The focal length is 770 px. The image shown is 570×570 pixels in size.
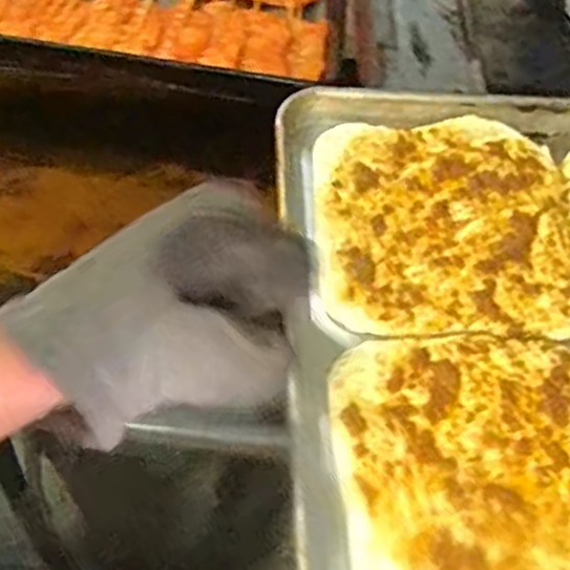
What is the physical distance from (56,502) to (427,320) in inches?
38.73

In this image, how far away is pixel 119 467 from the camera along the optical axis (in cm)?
131.6

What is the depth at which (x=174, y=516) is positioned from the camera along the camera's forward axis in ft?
4.307

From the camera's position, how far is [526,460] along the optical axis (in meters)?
0.492

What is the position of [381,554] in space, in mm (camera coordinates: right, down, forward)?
(51, 150, 440)

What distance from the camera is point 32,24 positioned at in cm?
84.9

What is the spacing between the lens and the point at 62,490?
51.28 inches

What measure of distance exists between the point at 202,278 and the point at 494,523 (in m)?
0.220

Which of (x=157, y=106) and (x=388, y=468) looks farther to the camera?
(x=157, y=106)

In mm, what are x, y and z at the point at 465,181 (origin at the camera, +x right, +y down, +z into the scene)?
(130, -77, 597)

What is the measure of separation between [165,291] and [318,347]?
0.131 metres

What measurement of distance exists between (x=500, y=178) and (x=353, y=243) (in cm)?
13.4

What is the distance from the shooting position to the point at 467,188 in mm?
594

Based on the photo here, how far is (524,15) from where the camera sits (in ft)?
2.598

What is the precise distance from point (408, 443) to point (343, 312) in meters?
0.092

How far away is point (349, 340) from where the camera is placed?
504 millimetres

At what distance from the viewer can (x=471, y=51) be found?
0.705 m

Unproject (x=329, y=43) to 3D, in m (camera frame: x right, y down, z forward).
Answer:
(0.044, -0.267, 0.866)

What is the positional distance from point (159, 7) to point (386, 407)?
0.626 meters
